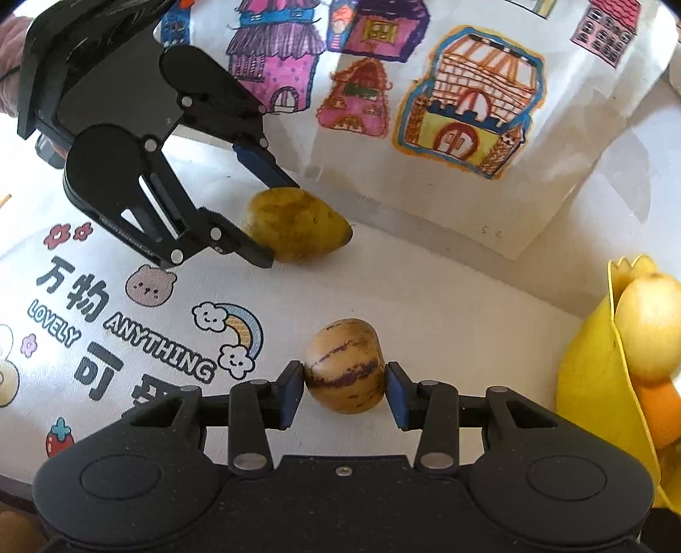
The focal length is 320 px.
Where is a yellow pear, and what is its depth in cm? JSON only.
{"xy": [289, 221], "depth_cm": 19.4}
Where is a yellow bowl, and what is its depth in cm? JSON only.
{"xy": [594, 394], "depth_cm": 14.1}
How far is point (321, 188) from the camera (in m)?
0.25
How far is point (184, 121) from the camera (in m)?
0.15
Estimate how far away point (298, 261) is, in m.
0.23
